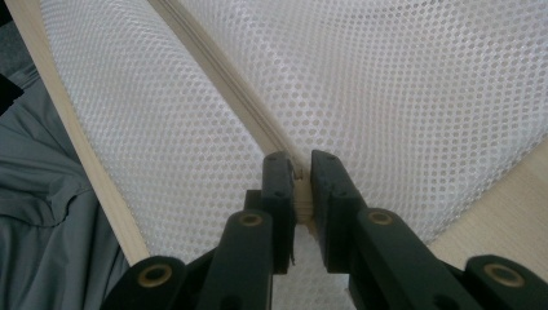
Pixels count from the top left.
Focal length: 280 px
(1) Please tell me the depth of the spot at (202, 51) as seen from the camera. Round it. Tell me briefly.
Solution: Measured from the camera, the spot at (202, 51) is 15 centimetres away.
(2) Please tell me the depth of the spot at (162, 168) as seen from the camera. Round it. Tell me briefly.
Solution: Measured from the camera, the spot at (162, 168) is 12 centimetres away.
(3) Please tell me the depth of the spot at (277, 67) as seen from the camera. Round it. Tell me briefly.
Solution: Measured from the camera, the spot at (277, 67) is 12 centimetres away.
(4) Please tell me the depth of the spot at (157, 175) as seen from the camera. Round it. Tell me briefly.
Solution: Measured from the camera, the spot at (157, 175) is 12 centimetres away.
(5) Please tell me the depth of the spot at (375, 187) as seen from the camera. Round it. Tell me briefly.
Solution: Measured from the camera, the spot at (375, 187) is 12 centimetres away.
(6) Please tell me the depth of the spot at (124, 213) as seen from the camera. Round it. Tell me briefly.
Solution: Measured from the camera, the spot at (124, 213) is 17 centimetres away.
